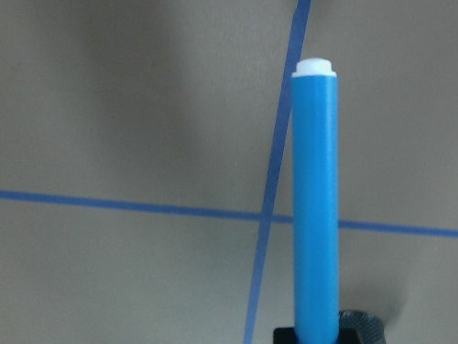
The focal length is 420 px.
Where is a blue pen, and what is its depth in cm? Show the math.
Position in the image: (313, 82)
Endpoints: (293, 201), (336, 201)
Apparent size = 336 - 293 = 43 px
Real size ≈ 1.4 cm
Distance from the camera = focal length · real size / apparent size = 420 · 1.4 / 43 = 13.7 cm
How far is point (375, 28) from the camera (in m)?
0.284
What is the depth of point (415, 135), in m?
0.330
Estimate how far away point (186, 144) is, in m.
0.330
